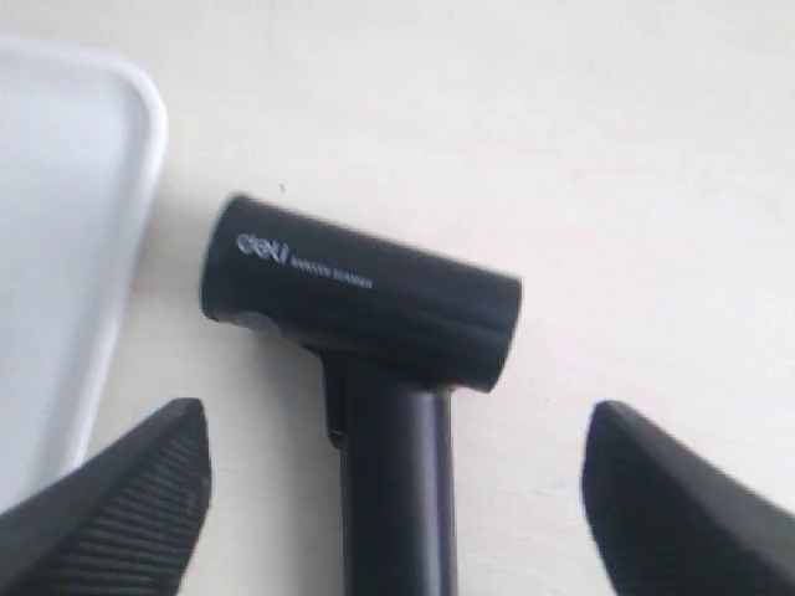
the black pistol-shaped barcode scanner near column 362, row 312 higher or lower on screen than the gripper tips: higher
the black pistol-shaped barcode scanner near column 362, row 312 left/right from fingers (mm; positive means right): -9
